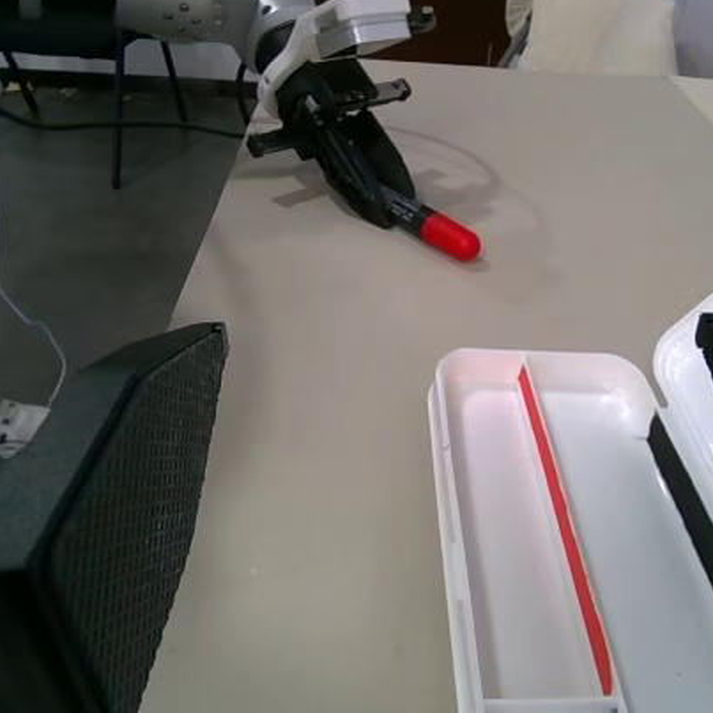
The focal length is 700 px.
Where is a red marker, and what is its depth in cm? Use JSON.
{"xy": [429, 225], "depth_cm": 38.6}
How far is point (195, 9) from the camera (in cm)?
40.7
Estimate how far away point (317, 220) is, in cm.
42.2
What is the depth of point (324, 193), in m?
0.456
